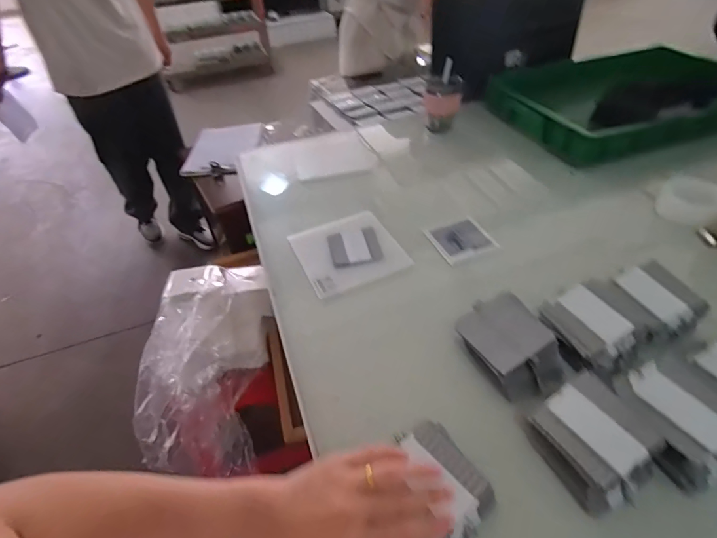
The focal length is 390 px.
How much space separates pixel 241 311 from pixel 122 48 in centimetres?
119.2

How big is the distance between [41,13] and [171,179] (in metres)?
0.704

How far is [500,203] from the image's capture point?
36.90 inches

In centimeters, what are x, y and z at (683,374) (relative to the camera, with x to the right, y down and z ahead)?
(34.7, 11.2, 41.7)

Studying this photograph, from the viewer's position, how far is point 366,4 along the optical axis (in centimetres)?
139.0

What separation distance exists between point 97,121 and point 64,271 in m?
0.777

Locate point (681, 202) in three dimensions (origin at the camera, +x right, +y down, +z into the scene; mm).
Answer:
(531, -109, 640)

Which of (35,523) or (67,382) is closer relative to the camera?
(35,523)

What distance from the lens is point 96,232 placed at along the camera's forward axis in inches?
76.43

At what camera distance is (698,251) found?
619 mm

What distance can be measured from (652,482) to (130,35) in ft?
5.924

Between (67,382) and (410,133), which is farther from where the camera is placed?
(67,382)

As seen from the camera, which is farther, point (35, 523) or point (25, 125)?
point (25, 125)

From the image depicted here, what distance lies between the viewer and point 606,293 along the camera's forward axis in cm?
50.0

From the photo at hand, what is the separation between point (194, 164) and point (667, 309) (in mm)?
1180

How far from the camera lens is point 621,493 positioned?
36.4 cm

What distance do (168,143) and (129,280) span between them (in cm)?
64.5

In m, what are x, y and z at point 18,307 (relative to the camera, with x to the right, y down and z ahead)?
(-1.481, 0.168, 1.670)

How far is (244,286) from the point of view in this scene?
0.821 m

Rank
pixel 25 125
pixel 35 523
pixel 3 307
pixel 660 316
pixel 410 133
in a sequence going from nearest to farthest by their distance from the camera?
pixel 35 523 < pixel 660 316 < pixel 410 133 < pixel 25 125 < pixel 3 307

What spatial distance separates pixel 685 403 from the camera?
391mm

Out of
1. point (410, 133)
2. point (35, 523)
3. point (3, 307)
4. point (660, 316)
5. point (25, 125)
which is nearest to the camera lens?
point (35, 523)

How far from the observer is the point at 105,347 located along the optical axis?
1643mm
